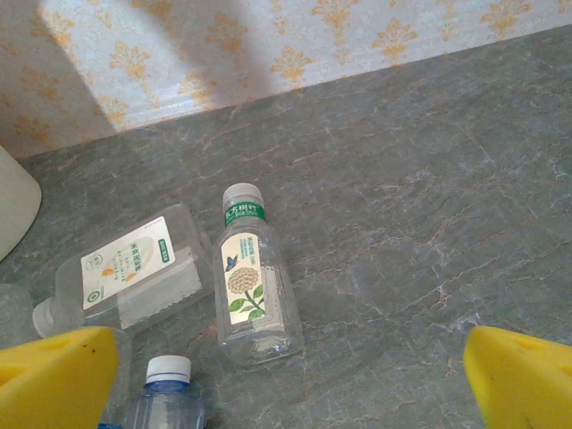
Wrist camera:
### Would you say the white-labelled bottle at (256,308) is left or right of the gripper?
Left.

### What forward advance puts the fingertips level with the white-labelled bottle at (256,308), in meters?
0.125m.

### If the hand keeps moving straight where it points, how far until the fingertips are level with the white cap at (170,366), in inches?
4.4in.

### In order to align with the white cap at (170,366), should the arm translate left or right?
Left.

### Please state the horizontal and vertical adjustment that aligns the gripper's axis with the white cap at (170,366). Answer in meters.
0.089m left; 0.144m down.

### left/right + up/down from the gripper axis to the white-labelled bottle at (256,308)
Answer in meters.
0.024m left; 0.099m down.

